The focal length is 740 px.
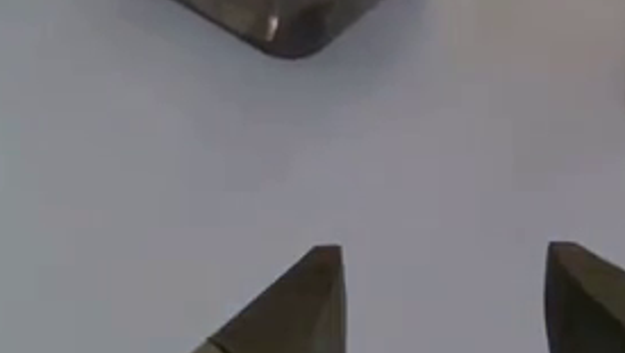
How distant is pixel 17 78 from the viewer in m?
0.357

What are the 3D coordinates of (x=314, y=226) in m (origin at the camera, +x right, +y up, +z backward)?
(0.002, -0.022, -0.327)

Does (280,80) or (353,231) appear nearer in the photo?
(353,231)

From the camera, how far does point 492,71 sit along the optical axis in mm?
427

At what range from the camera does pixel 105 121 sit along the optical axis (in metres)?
0.347

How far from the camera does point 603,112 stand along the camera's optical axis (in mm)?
421

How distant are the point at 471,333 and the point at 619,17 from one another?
0.302m

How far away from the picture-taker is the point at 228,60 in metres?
0.394

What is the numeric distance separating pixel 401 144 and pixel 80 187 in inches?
6.01

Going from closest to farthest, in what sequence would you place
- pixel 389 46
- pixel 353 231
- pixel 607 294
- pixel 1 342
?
pixel 607 294 → pixel 1 342 → pixel 353 231 → pixel 389 46

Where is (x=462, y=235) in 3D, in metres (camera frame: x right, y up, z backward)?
(0.070, -0.027, -0.338)

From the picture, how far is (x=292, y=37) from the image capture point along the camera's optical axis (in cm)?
38.8

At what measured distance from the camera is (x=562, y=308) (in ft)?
0.309

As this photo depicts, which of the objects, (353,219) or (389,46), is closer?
(353,219)

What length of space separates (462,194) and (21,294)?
0.646 feet

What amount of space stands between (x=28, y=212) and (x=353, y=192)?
0.138 m

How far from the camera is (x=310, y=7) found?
1.231 feet

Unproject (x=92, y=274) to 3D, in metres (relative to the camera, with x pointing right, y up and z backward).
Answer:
(-0.084, -0.037, -0.293)

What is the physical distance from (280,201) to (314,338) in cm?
25.6

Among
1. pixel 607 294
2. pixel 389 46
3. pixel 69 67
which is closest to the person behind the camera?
pixel 607 294

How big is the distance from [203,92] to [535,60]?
0.205 metres

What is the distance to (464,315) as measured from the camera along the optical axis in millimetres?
308
